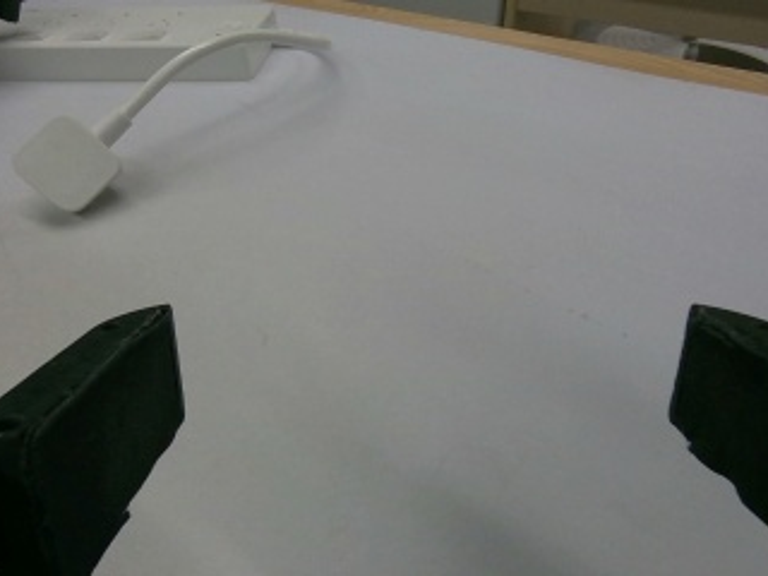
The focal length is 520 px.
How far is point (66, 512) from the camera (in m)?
0.06
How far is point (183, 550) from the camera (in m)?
0.14
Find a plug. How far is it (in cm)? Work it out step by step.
Position in the image: (66, 162)
Endpoints: (39, 192), (97, 134)
Size in the image = √((97 - 39)² + (192 - 134)²) = 82 px
Physical size ≈ 3.7 cm
Depth = focal length × physical size / size in the image = 520 × 3.7 / 82 = 23.5 cm
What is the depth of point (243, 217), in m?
0.25
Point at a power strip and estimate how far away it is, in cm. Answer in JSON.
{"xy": [66, 42], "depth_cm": 36.4}
